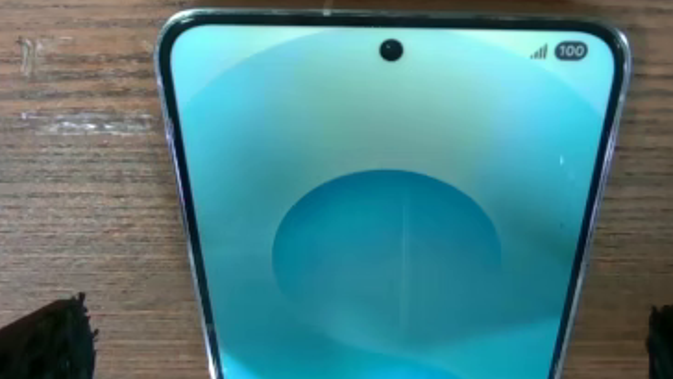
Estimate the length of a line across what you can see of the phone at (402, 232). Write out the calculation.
Actual size ≈ 7.0 cm
Edges: (187, 232), (590, 232)
Apparent size = 590 - 187 = 403 px
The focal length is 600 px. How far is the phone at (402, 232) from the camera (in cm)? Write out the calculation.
Depth = focal length * actual size / apparent size = 600 * 7.0 / 403 = 10.4 cm
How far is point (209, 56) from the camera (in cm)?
8.9
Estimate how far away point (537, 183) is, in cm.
9.8
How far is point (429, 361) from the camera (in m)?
0.119
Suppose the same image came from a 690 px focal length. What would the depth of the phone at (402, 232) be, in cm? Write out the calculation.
Depth = focal length * actual size / apparent size = 690 * 7.0 / 403 = 12.0 cm
